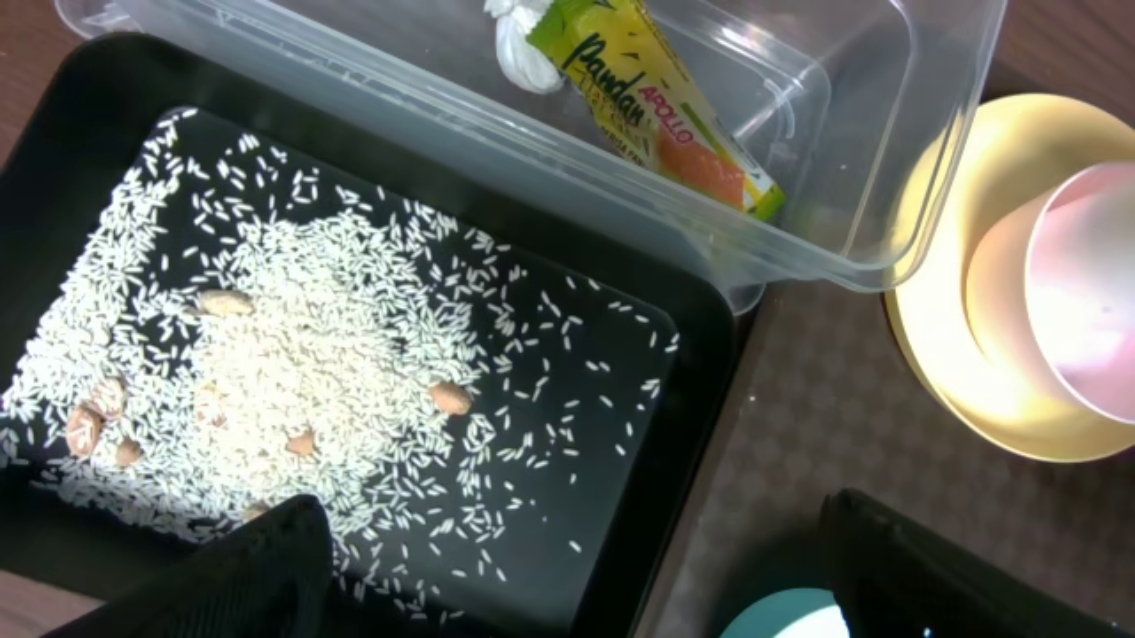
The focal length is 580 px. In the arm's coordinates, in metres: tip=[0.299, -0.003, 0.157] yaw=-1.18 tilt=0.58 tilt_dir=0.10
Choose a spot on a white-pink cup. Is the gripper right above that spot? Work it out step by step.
White-pink cup: at (1050, 280)
Where the gripper would land: (499, 427)
Offset right in the image ≈ 0.271 m
Offset up in the image ≈ 0.073 m
Image right, in the arm's axes = (cos(yaw), sin(yaw)) = (cos(-1.18), sin(-1.18)) = (0.381, -0.925)
Image up, in the arm's axes = (-sin(yaw), cos(yaw)) = (0.925, 0.381)
Move = offset right × image right + offset up × image up = 0.271 × (0.381, -0.925) + 0.073 × (0.925, 0.381) = (0.171, -0.223) m
New position = tip + move = (0.299, -0.003) + (0.171, -0.223) = (0.470, -0.226) m
Distance to move = √(0.171² + (-0.223)²) = 0.281 m
Lined up (within 0.02 m)? 0.281 ≥ 0.02, so no
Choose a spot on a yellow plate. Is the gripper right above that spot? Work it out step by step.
Yellow plate: at (1041, 135)
Where the gripper would land: (499, 427)
Offset right in the image ≈ 0.287 m
Offset up in the image ≈ 0.155 m
Image right, in the arm's axes = (cos(yaw), sin(yaw)) = (cos(-1.18), sin(-1.18)) = (0.381, -0.925)
Image up, in the arm's axes = (-sin(yaw), cos(yaw)) = (0.925, 0.381)
Move = offset right × image right + offset up × image up = 0.287 × (0.381, -0.925) + 0.155 × (0.925, 0.381) = (0.253, -0.206) m
New position = tip + move = (0.299, -0.003) + (0.253, -0.206) = (0.552, -0.209) m
Distance to move = √(0.253² + (-0.206)²) = 0.326 m
Lined up (within 0.02 m)? 0.326 ≥ 0.02, so no
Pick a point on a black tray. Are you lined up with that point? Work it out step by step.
Black tray: at (128, 78)
Where the gripper would land: (499, 427)
Offset right in the image ≈ -0.147 m
Offset up in the image ≈ 0.136 m
Image right, in the arm's axes = (cos(yaw), sin(yaw)) = (cos(-1.18), sin(-1.18)) = (0.381, -0.925)
Image up, in the arm's axes = (-sin(yaw), cos(yaw)) = (0.925, 0.381)
Move = offset right × image right + offset up × image up = -0.147 × (0.381, -0.925) + 0.136 × (0.925, 0.381) = (0.070, 0.188) m
New position = tip + move = (0.299, -0.003) + (0.070, 0.188) = (0.369, 0.185) m
Distance to move = √(0.070² + 0.188²) = 0.201 m
Lined up (within 0.02 m)? 0.201 ≥ 0.02, so no
